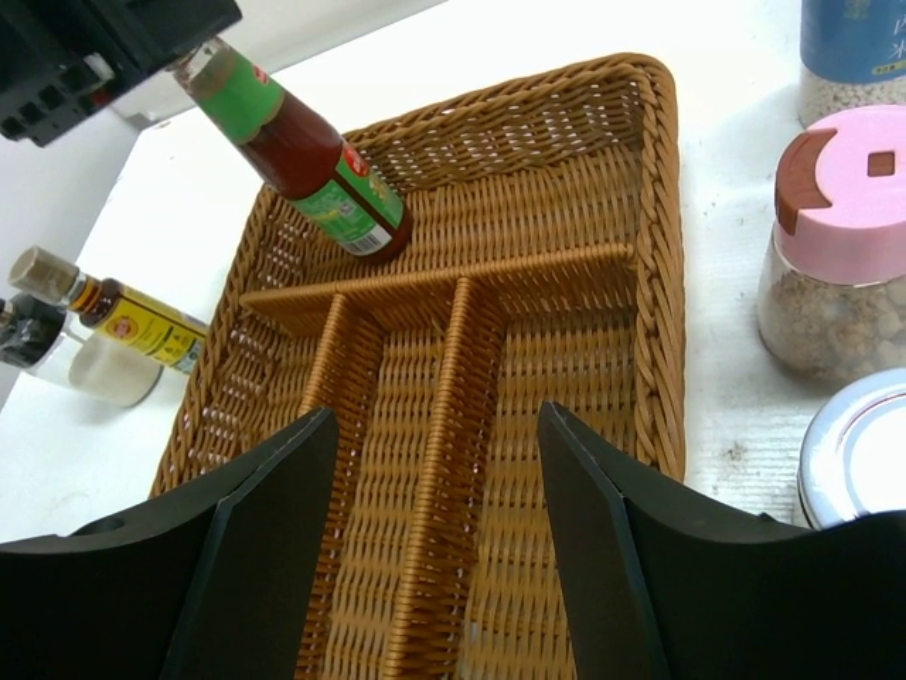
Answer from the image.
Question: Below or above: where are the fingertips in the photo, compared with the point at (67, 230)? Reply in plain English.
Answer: In the photo, the fingertips are below the point at (67, 230).

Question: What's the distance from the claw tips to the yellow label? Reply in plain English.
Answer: Approximately 12.4 inches.

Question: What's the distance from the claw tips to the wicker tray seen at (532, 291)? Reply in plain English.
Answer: Approximately 6.1 inches.

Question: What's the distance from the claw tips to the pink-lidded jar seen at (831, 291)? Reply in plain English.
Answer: Approximately 5.6 inches.

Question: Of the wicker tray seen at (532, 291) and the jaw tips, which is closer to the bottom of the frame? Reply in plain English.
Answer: The jaw tips are closer to the bottom edge than the wicker tray seen at (532, 291).

